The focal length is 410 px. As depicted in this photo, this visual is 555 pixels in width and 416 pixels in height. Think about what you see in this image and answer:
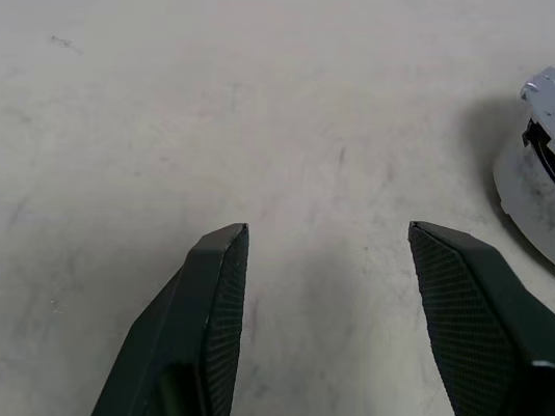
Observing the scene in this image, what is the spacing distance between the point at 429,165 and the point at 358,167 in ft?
0.111

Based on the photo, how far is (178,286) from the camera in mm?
70

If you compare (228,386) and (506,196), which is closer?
(228,386)

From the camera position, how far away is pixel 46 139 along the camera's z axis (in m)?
0.145

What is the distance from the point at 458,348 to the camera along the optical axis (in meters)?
0.075

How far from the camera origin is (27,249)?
0.124 meters

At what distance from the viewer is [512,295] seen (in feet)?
0.213

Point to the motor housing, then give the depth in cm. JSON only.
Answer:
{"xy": [548, 212], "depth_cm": 14.7}

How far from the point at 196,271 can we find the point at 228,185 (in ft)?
0.252

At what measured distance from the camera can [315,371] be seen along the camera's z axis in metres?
0.117

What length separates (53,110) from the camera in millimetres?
152

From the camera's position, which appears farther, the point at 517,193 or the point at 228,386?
the point at 517,193

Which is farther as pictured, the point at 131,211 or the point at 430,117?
the point at 430,117

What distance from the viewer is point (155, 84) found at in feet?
0.552

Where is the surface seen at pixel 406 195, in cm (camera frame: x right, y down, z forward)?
(5.1, -0.5, 16.1)

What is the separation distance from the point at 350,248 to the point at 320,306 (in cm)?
2.5

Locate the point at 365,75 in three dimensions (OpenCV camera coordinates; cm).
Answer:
(4.3, -6.5, 19.7)
